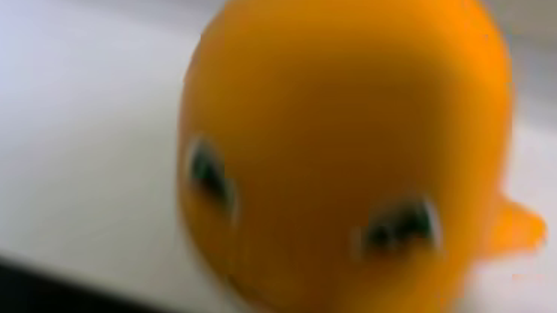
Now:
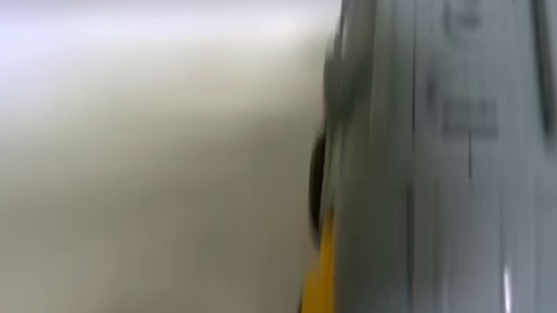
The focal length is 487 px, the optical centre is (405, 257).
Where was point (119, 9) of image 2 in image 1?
out of view
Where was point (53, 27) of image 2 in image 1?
[545, 160]
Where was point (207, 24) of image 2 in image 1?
out of view
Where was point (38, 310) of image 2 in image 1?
out of view
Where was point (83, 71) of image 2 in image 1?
out of view
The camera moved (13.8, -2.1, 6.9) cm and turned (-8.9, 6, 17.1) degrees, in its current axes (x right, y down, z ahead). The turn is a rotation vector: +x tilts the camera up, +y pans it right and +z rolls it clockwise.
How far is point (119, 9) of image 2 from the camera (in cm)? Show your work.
In image 1: out of view, so can't triangulate
Depth by eye ≈ 16.3 cm
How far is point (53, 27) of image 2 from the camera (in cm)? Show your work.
In image 1: (545, 160)
Lens distortion: small
With the camera's turn undone = (545, 160) rotated by (8.9, -6, -17.1) degrees = (451, 51)
Disparity in x = 451 - 53 = 398 px
Pixels from centre = 451 - 405 = 46 px
Depth = (focal length * move right - pixels from centre * move ahead) / disparity = (487 * 13.8 - 46 * 6.9) / 398 = (6720.6 - 317.4) / 398 = 6403.2 / 398 = 16.1 cm
